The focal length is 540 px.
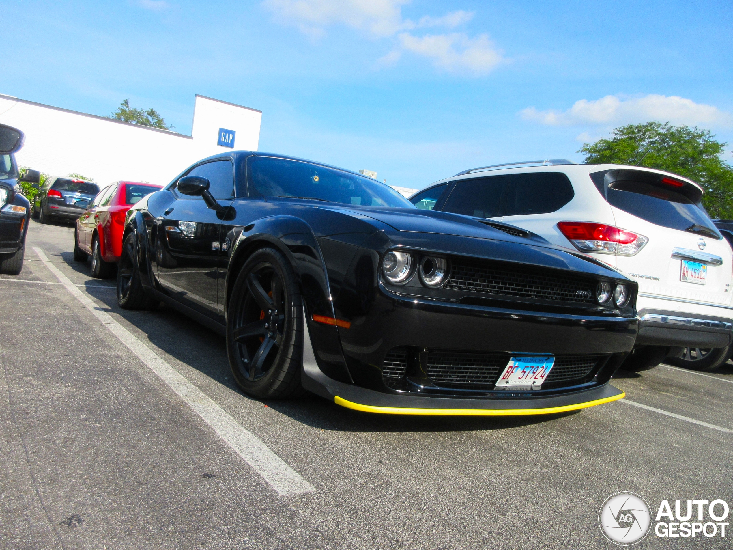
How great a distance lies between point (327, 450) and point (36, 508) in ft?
3.36

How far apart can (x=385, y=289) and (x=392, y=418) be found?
2.78ft

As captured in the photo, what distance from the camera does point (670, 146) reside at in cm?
3052

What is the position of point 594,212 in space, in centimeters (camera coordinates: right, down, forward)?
(169, -46, 399)

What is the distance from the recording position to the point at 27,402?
2.42 metres

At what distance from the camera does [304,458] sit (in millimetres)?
2109

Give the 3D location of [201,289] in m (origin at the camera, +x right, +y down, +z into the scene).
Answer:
(-1.06, 0.09, 3.49)

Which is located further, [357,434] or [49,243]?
[49,243]

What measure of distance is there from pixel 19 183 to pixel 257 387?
520 cm

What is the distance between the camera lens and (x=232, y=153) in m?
3.99

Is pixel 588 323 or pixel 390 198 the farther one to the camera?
pixel 390 198

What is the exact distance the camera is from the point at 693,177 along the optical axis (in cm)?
2906

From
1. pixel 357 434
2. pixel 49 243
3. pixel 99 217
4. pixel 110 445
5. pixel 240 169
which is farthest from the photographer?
pixel 49 243

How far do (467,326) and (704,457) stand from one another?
1554mm

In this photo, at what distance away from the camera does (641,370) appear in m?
4.68

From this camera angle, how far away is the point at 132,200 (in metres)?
6.84

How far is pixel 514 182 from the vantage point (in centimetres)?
506

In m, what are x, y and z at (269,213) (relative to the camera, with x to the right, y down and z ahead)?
(-0.53, -0.34, 2.96)

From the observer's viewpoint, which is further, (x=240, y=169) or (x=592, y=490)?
(x=240, y=169)

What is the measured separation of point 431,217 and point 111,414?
1.83 meters

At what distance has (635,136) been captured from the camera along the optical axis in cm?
3188

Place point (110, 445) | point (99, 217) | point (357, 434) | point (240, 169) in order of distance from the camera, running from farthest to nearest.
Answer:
point (99, 217)
point (240, 169)
point (357, 434)
point (110, 445)

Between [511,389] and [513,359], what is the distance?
164mm
